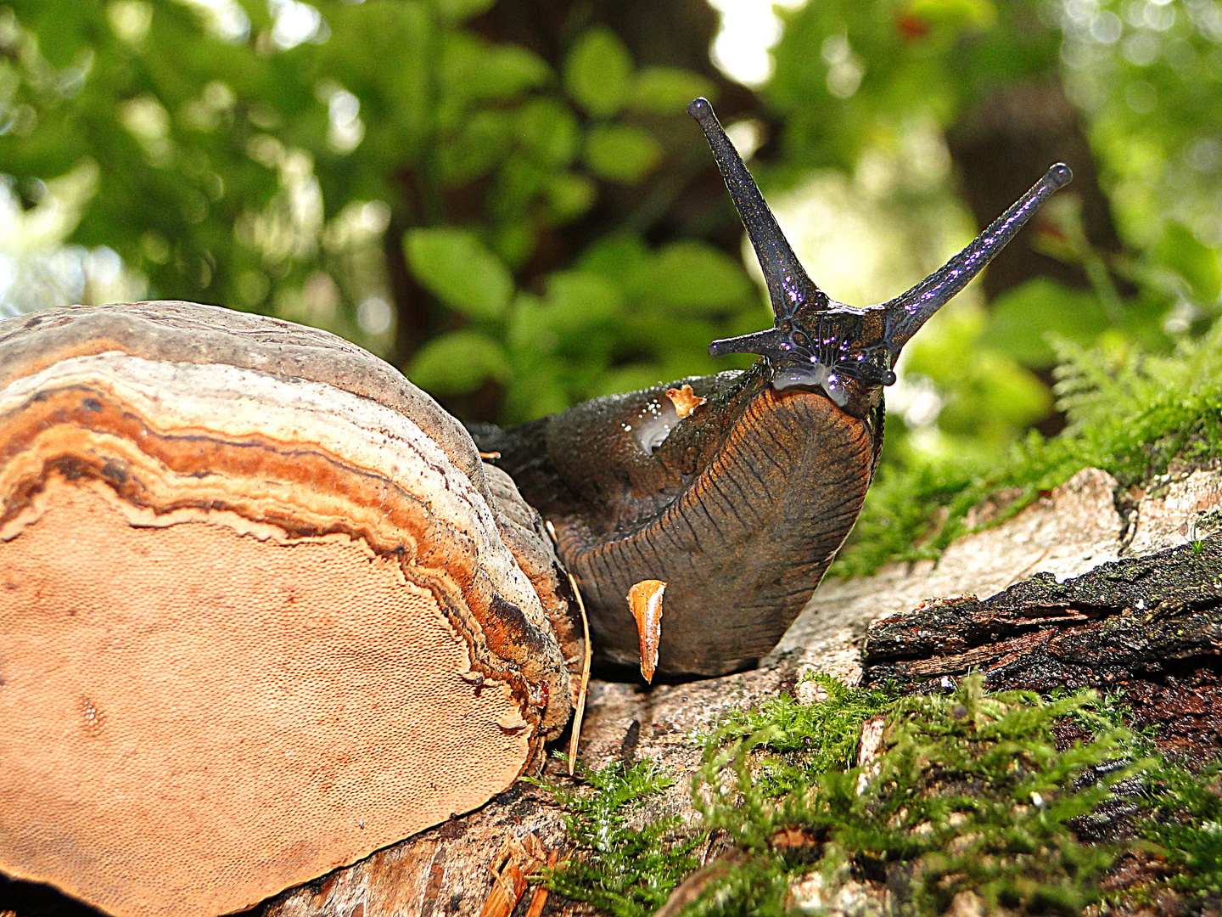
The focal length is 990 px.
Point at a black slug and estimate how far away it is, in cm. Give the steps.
Pixel: (732, 456)
Endpoints: (591, 627), (1055, 168)
Size in pixels = √((1055 − 591)² + (627 − 168)²) = 653 px
True size ≈ 5.2 cm
Depth = focal length × true size / size in pixels = 990 × 5.2 / 653 = 7.9 cm
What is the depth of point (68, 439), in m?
0.05
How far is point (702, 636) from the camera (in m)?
0.08
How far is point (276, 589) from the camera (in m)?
0.06
